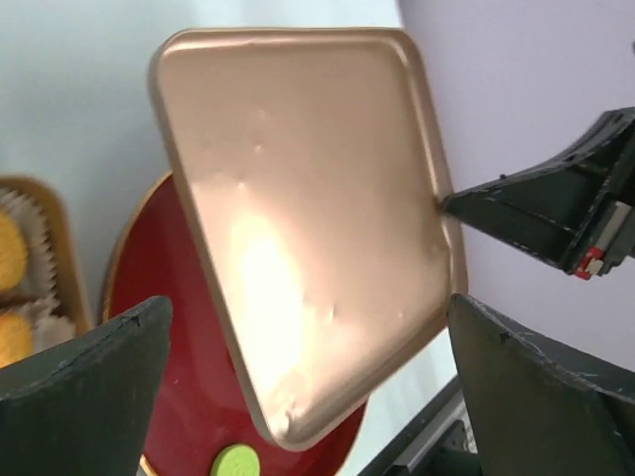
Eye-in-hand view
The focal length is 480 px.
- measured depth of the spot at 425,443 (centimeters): 58.5
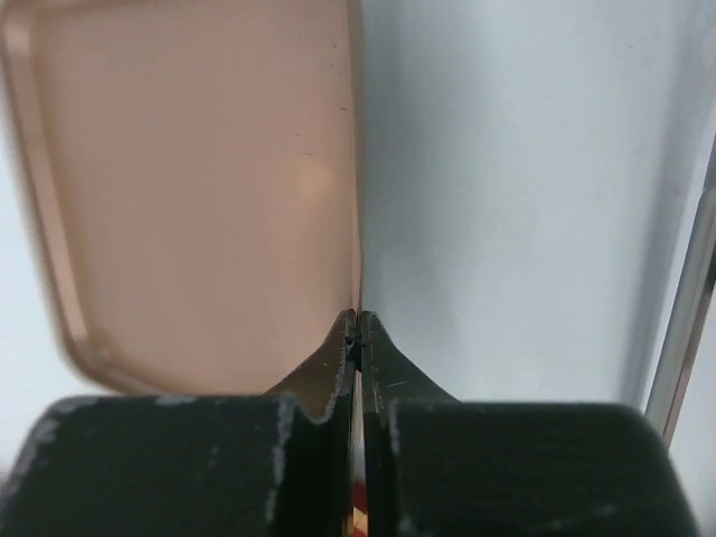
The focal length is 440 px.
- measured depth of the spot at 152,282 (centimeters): 21.4
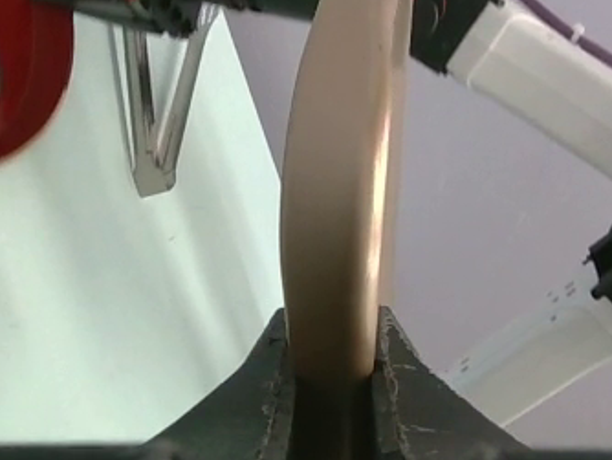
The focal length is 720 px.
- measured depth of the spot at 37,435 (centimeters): 40.0
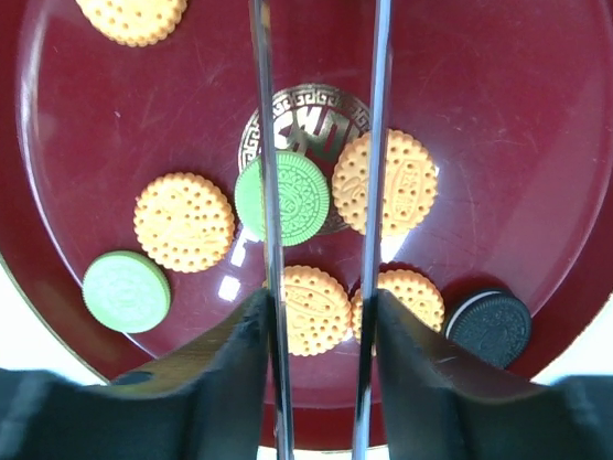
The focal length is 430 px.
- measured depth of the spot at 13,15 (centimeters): 18.8
